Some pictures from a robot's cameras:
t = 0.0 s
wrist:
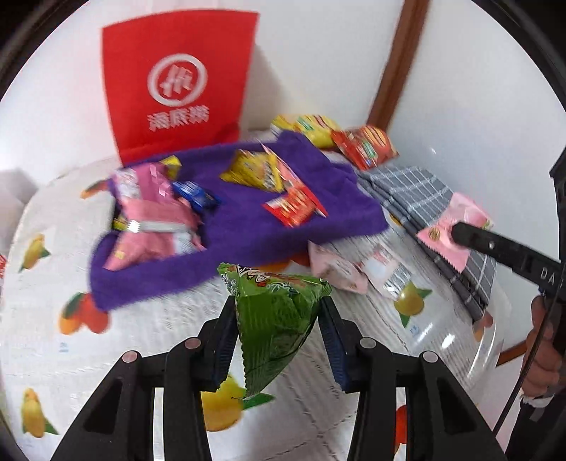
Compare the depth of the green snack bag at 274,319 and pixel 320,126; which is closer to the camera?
The green snack bag at 274,319.
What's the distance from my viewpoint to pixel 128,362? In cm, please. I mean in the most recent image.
5.9 cm.
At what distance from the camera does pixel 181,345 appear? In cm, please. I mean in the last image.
7.2 cm.
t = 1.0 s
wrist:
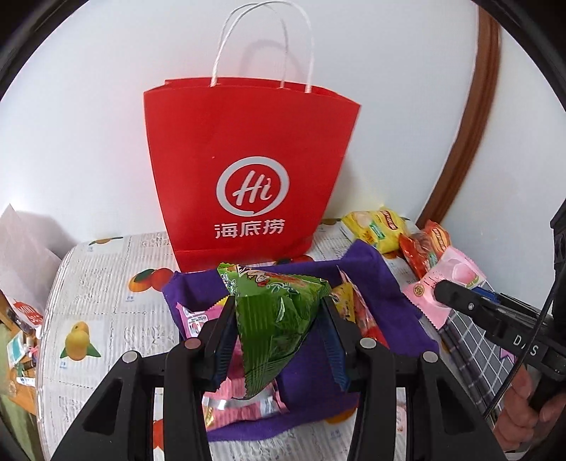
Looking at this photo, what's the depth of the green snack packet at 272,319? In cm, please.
9.5 cm.
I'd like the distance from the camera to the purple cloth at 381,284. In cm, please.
33.3 cm.
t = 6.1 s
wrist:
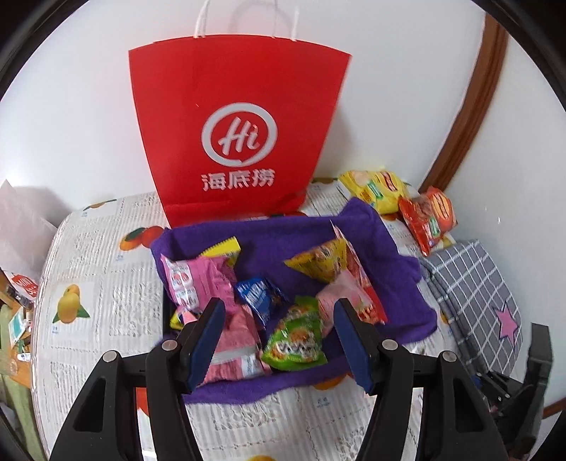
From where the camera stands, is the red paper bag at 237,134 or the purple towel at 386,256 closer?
The red paper bag.
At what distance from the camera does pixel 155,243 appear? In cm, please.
26.0 cm.
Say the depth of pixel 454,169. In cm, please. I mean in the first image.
43.0 cm.
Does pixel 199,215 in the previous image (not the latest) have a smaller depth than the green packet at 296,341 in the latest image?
No.
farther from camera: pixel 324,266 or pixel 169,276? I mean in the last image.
Pixel 324,266.
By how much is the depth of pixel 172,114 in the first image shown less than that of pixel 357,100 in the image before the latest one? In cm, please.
4.7 cm.
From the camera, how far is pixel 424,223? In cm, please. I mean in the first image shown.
28.9 cm.
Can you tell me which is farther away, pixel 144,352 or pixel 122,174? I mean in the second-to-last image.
Pixel 122,174.
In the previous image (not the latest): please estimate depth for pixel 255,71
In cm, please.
23.8 cm.
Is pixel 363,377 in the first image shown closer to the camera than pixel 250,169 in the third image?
Yes.
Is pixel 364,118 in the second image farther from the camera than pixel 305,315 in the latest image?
Yes.
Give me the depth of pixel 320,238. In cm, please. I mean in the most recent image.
33.0 cm.
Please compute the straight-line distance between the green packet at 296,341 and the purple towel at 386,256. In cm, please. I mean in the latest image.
19.9 cm.
